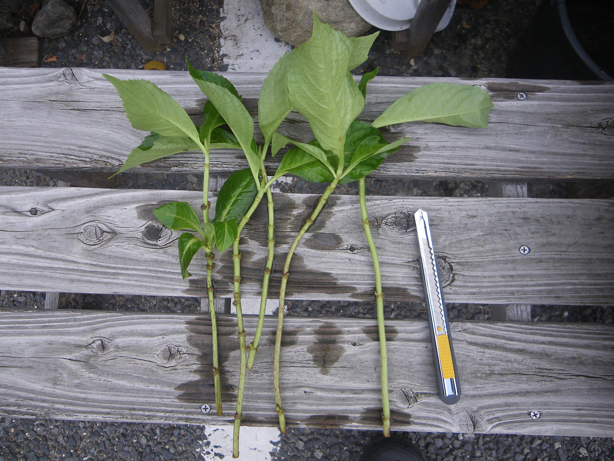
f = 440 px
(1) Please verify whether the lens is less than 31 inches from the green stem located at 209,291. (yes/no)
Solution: Yes.
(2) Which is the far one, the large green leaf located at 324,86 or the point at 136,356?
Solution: The point at 136,356.
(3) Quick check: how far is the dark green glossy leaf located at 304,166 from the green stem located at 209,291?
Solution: Roughly 4.4 inches.
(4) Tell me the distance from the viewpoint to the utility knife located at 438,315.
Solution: Roughly 12.7 inches.
